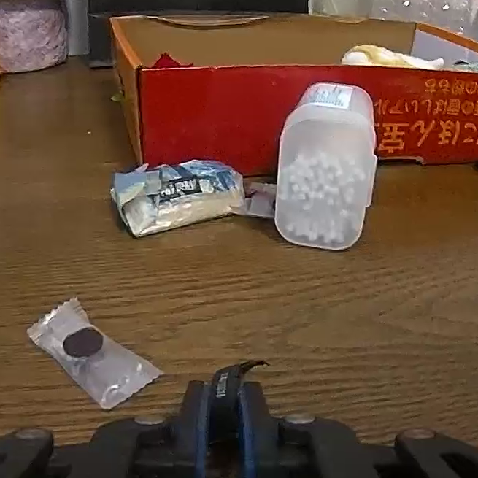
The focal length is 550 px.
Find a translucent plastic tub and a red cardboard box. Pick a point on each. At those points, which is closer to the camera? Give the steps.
Translucent plastic tub: pixel (327, 166), depth ≈ 23.7 cm
Red cardboard box: pixel (241, 74), depth ≈ 28.7 cm
Compare the depths: 23.7 < 28.7
Closer to the camera: translucent plastic tub
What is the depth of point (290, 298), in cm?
23.0
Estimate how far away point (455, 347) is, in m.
0.203
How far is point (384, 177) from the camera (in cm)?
33.6
